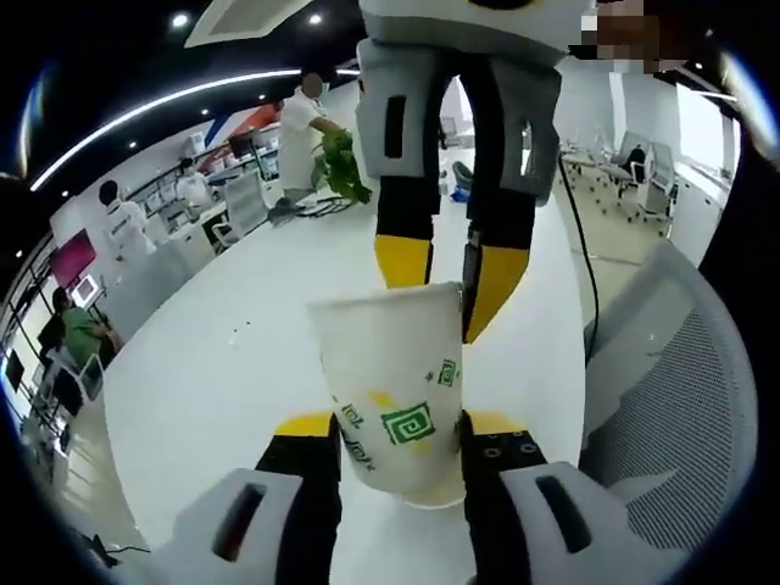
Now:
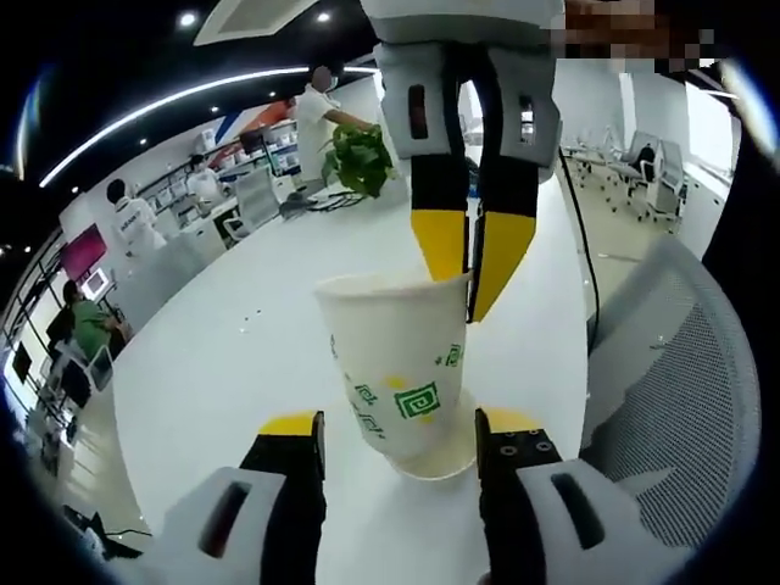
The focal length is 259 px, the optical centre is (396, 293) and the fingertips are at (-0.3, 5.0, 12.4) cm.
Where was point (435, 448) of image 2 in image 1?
[432, 480]
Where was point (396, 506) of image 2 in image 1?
[395, 534]
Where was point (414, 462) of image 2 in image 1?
[410, 493]
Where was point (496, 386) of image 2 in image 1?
[492, 393]
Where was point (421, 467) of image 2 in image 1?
[417, 497]
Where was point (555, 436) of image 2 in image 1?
[545, 442]
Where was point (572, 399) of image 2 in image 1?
[571, 407]
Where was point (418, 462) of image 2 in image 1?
[414, 493]
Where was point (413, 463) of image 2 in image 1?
[409, 494]
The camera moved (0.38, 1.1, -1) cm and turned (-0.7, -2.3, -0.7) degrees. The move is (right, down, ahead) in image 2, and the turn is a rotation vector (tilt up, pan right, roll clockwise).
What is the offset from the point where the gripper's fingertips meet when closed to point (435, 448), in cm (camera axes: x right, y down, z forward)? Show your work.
Same point in image 1: (432, 480)
Lens distortion: too large to triangulate
Depth by eye ≈ 12.4 cm
Right of the camera ≈ 2.2 cm
Down from the camera ≈ 8.6 cm
Offset = (right, down, depth) - fingertips = (2.2, 8.6, 12.4) - (-0.3, 5.0, 12.4) = (2.5, 3.6, 0.0) cm
Between the fingers? no
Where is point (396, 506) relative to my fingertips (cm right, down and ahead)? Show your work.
Same point in image 1: (395, 534)
Lens distortion: too large to triangulate
Depth by eye ≈ 19.2 cm
Right of the camera ≈ 0.0 cm
Down from the camera ≈ 21.1 cm
Offset = (right, down, depth) - fingertips = (0.0, 21.1, 19.2) - (-0.3, 5.0, 12.4) = (0.3, 16.1, 6.8) cm
Between the fingers? no
